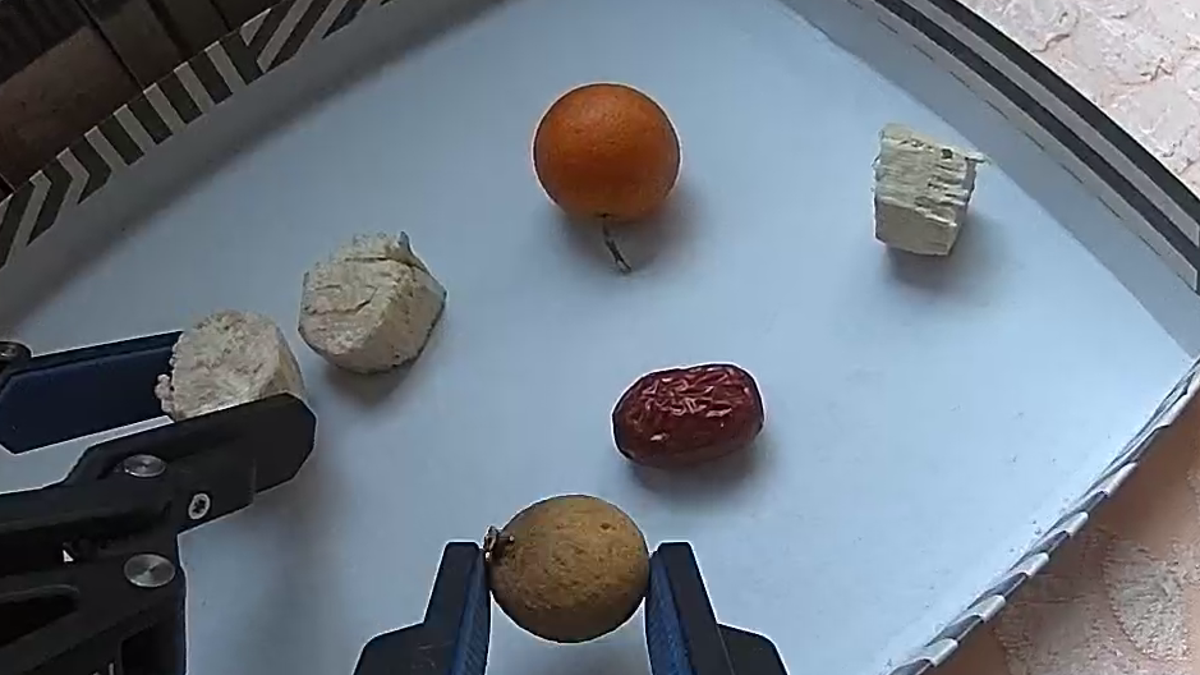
The red date at pixel x=686, y=416 has a width of 2 centimeters.
At its longest, the red date at pixel x=686, y=416 measures roughly 3 centimeters.
As for the round brown fruit at pixel x=570, y=568 and the red date at pixel x=686, y=416, the farther away is the red date.
In camera coordinates, the pale cube at pixel x=928, y=207 has a depth of 15 centimeters.
From the pale cube at pixel x=928, y=207 to the round brown fruit at pixel x=570, y=568 it is 10 centimeters.
